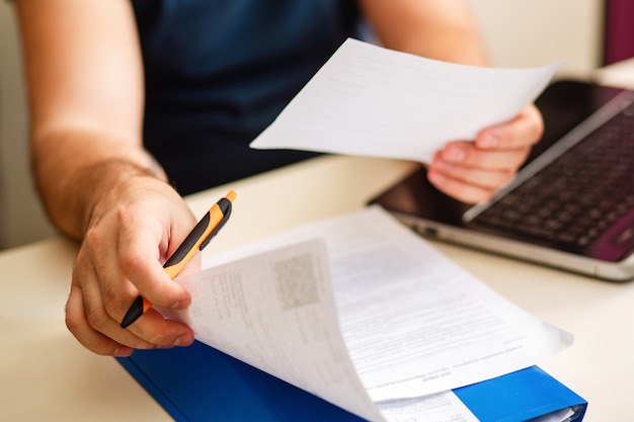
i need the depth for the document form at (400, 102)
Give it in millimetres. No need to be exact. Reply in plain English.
The distance from the camera to the document form at (400, 102) is 1005 millimeters.
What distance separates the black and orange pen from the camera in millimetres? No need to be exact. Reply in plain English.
The scene depth at the black and orange pen is 914 millimeters.
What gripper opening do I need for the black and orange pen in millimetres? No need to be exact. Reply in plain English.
The black and orange pen is approximately 13 millimeters in width.
